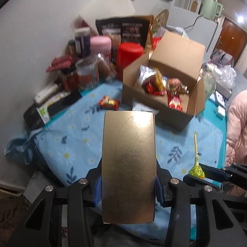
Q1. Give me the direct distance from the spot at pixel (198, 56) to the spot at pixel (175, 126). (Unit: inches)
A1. My estimate is 15.1 in.

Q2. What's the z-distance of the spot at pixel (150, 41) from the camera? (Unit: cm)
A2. Around 47.7 cm.

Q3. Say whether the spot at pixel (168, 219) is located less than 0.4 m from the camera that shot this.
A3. yes

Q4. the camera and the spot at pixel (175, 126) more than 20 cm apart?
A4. yes

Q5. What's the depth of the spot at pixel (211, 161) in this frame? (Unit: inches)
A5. It's 11.7 in away.

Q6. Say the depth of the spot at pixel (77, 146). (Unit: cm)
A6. That's 30.4 cm.

